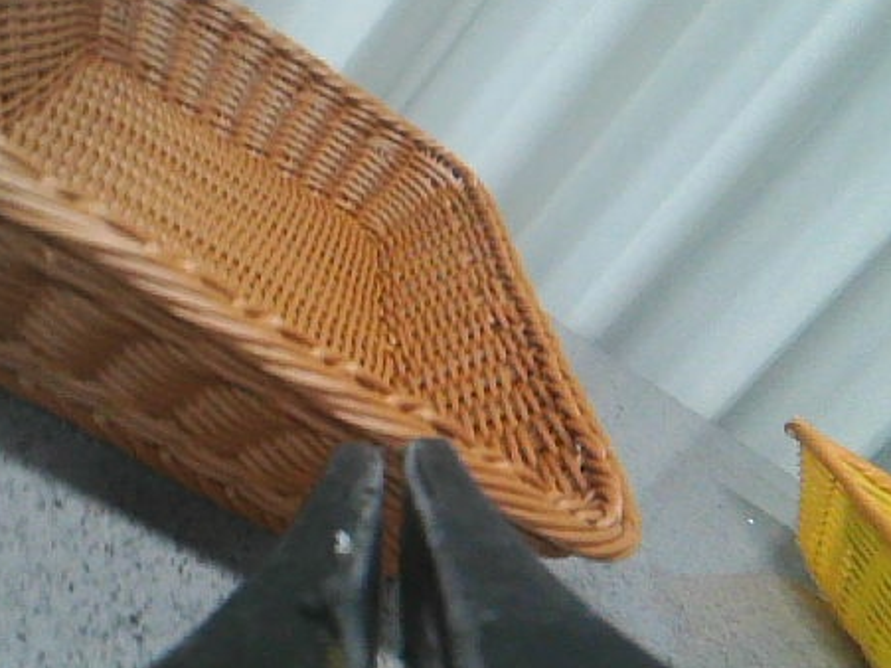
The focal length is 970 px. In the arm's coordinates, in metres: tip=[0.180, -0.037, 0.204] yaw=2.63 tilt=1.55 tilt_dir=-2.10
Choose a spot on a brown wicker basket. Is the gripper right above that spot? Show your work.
Brown wicker basket: at (267, 250)
Where the gripper would land: below the image
Error right in the image: about 0.002 m
Error up in the image: about 0.286 m
Image right, in the arm's axes = (cos(yaw), sin(yaw)) = (cos(2.63), sin(2.63)) = (-0.872, 0.490)
Image up, in the arm's axes = (-sin(yaw), cos(yaw)) = (-0.490, -0.872)
Move = error right * image right + error up * image up = 0.002 * (-0.872, 0.490) + 0.286 * (-0.490, -0.872) = (-0.142, -0.248) m
Goal = tip + move = (0.180, -0.037) + (-0.142, -0.248) = (0.038, -0.285) m
Length of the move = sqrt((-0.142)^2 + (-0.248)^2) = 0.286 m
Lined up (within 0.02 m)? 0.286 >= 0.02, so no
